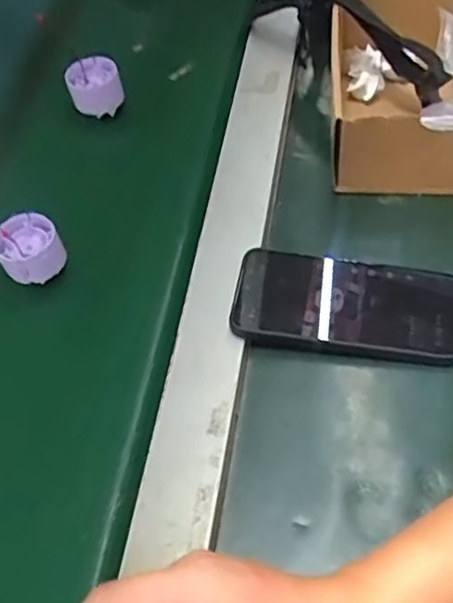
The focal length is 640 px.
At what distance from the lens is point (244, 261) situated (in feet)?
1.614

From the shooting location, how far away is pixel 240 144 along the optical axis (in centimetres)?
58.4

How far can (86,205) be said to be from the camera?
623 millimetres

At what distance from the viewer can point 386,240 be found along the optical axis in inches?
19.56

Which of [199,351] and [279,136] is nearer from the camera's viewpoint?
[199,351]

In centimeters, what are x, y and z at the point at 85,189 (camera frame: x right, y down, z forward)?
(-12.8, -10.0, 62.4)

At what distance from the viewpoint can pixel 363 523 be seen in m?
0.373

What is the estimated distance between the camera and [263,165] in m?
0.558

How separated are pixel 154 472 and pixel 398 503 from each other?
155 millimetres

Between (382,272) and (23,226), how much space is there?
0.269 metres

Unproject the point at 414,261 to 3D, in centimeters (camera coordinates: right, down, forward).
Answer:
(14.2, -3.0, 48.4)

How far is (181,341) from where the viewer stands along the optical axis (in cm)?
46.4

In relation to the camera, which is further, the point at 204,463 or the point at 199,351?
the point at 199,351

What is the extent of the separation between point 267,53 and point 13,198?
276 mm

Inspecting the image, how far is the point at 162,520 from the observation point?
15.13 inches

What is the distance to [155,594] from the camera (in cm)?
27.2

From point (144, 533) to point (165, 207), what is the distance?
1.137 feet

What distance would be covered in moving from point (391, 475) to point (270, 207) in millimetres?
242

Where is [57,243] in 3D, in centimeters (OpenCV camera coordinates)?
(-12.3, -4.1, 49.8)

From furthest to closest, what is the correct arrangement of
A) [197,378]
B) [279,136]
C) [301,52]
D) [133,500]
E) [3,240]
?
[301,52]
[279,136]
[3,240]
[197,378]
[133,500]

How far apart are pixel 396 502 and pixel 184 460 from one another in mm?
136

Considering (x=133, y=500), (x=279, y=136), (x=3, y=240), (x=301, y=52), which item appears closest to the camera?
(x=133, y=500)
